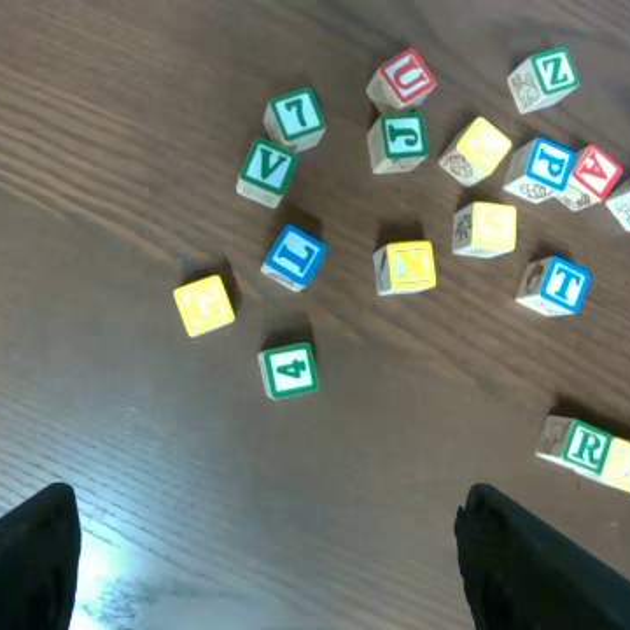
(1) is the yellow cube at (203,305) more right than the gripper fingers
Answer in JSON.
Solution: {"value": false}
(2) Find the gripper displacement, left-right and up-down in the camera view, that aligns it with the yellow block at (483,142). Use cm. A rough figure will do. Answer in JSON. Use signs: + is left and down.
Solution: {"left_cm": -15, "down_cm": -1}
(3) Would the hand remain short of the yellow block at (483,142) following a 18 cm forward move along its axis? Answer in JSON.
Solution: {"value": true}
